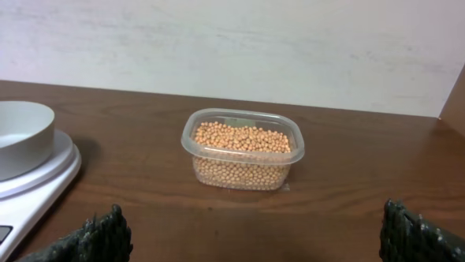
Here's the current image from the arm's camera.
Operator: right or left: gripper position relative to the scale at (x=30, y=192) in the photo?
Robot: right
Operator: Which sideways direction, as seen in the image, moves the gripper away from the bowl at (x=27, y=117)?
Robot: right
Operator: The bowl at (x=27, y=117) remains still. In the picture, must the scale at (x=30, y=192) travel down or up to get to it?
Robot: up
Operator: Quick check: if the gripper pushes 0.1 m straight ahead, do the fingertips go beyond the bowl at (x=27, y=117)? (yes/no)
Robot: no
